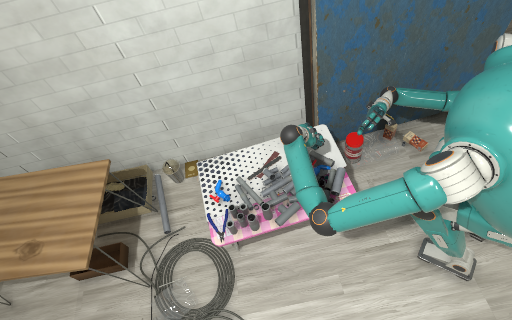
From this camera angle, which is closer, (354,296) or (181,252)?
(354,296)

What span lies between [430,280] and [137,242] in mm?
1312

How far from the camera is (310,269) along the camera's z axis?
1.404 m

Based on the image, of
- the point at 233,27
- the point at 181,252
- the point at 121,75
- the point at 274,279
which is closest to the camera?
the point at 233,27

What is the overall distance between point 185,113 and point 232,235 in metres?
0.622

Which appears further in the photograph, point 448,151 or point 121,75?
point 121,75

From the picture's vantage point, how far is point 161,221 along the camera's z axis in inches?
65.14

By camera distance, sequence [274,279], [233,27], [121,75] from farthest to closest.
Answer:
[274,279]
[121,75]
[233,27]

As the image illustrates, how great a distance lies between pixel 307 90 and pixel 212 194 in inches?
25.47

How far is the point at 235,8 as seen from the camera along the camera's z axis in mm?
1160

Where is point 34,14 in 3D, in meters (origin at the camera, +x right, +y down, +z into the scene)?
(-0.720, -0.473, 1.068)

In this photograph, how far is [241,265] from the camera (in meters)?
1.462

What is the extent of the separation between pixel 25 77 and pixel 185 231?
919 mm

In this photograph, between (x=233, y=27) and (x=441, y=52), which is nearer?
(x=233, y=27)

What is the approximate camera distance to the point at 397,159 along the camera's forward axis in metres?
1.630

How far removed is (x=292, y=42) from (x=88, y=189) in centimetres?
99.1

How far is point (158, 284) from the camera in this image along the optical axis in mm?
1468

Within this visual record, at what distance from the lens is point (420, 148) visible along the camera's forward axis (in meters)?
1.618

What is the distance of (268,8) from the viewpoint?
1.180m

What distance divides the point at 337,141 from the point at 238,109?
561 mm

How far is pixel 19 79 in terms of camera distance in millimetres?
1250

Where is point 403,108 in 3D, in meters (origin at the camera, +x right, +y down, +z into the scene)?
(0.734, -0.256, 1.635)

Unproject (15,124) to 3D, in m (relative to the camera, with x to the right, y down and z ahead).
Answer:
(-1.041, -0.154, 1.422)
